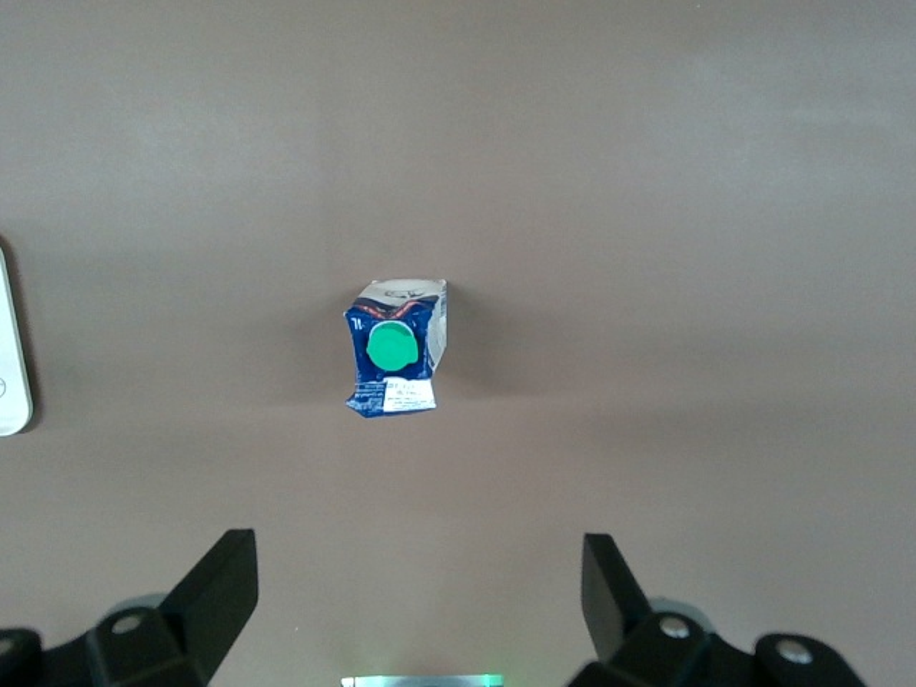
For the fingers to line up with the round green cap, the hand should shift 3.3 cm left.
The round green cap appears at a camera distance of 37.2 cm.
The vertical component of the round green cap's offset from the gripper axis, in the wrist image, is 3.2 cm up.
